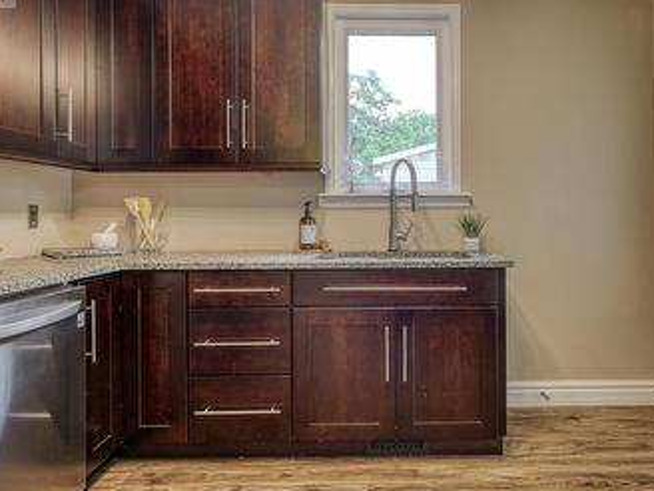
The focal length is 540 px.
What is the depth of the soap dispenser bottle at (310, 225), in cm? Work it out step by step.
Edges: (308, 200), (308, 249)
Actual size ≈ 27.6 cm
Size in pixels = 249 - 200 = 49 px
Distance from the camera = focal length · actual size / size in pixels = 540 · 27.6 / 49 = 304.2 cm
